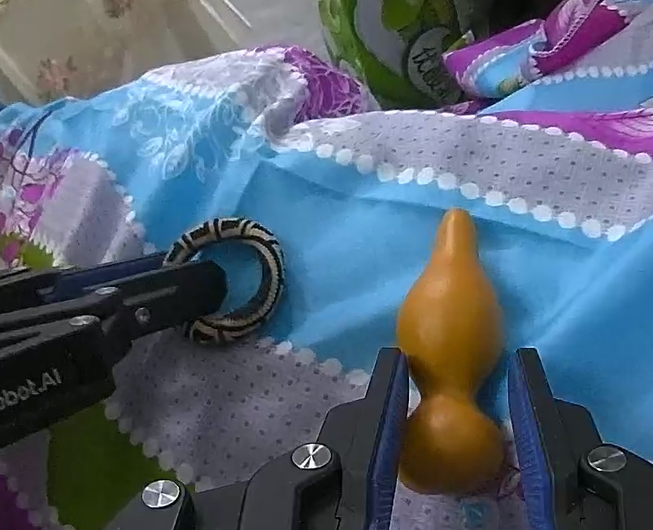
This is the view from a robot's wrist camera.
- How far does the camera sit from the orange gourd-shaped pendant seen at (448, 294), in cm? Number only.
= 13.0
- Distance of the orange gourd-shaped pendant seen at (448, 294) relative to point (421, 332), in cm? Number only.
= 1.3
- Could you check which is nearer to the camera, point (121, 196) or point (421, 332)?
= point (421, 332)
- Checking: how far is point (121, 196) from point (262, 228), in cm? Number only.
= 11.4
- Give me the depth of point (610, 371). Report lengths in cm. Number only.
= 11.6
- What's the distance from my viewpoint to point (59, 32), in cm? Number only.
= 49.7
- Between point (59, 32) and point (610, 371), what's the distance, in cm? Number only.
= 63.6
